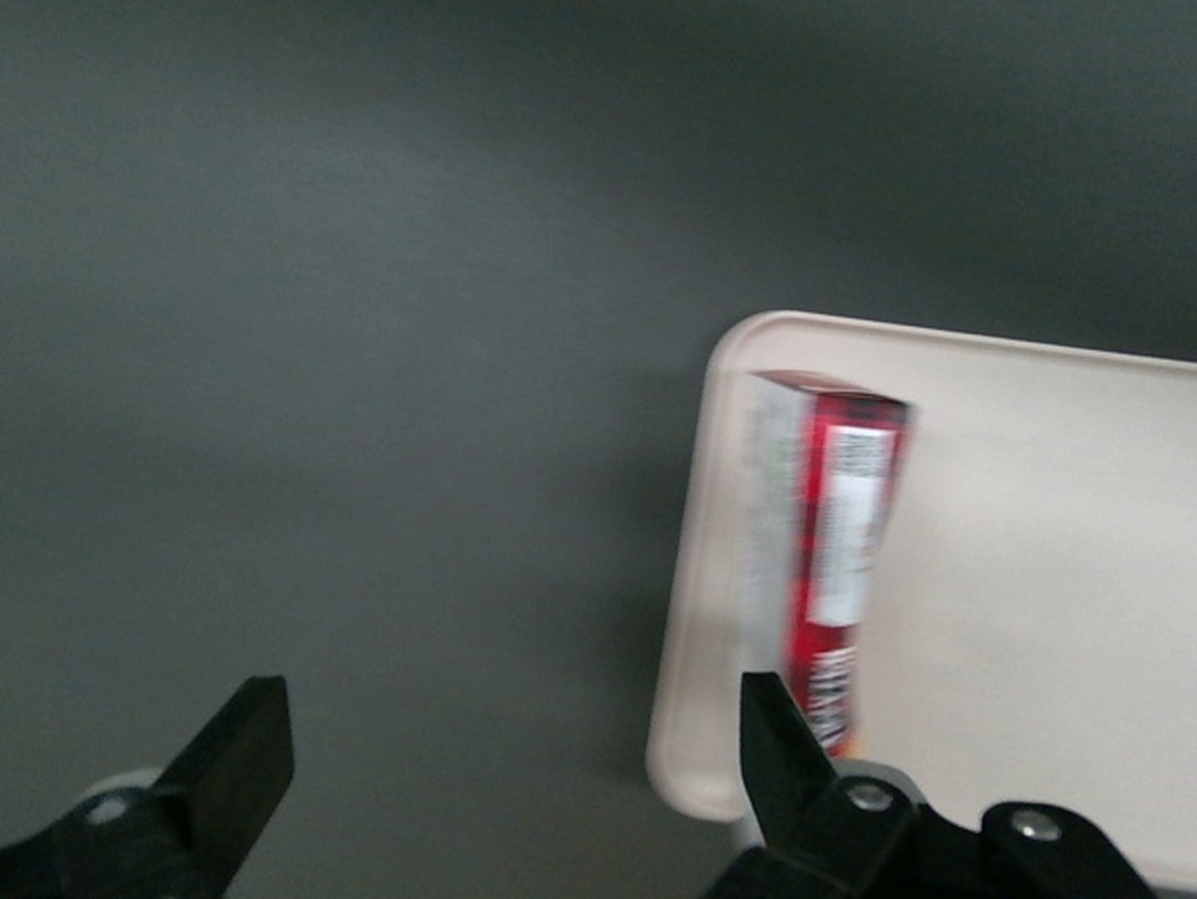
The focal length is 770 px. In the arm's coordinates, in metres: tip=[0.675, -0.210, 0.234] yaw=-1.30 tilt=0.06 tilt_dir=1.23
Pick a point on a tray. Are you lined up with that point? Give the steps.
Tray: at (1058, 581)
Where the gripper would land: (564, 476)
Gap right in the picture: about 0.250 m
Gap up in the picture: about -0.054 m
Picture right, in the arm's axes = (cos(yaw), sin(yaw)) = (cos(-1.30), sin(-1.30)) = (0.267, -0.964)
Picture up, in the arm's axes = (-sin(yaw), cos(yaw)) = (0.964, 0.267)
Move = gap right * picture right + gap up * picture up = 0.250 * (0.267, -0.964) + (-0.054) * (0.964, 0.267) = (0.015, -0.255) m
New position = tip + move = (0.675, -0.210) + (0.015, -0.255) = (0.690, -0.465) m
Distance to move = sqrt(0.015^2 + (-0.255)^2) = 0.255 m
Lined up (within 0.02 m)? 0.255 >= 0.02, so no
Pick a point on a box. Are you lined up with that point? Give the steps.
Box: at (840, 539)
Where the gripper would land: (564, 476)
Gap right in the picture: about 0.110 m
Gap up in the picture: about -0.005 m
Picture right, in the arm's axes = (cos(yaw), sin(yaw)) = (cos(-1.30), sin(-1.30)) = (0.267, -0.964)
Picture up, in the arm's axes = (-sin(yaw), cos(yaw)) = (0.964, 0.267)
Move = gap right * picture right + gap up * picture up = 0.110 * (0.267, -0.964) + (-0.005) * (0.964, 0.267) = (0.025, -0.107) m
New position = tip + move = (0.675, -0.210) + (0.025, -0.107) = (0.700, -0.317) m
Distance to move = sqrt(0.025^2 + (-0.107)^2) = 0.110 m
Lined up (within 0.02 m)? 0.110 >= 0.02, so no
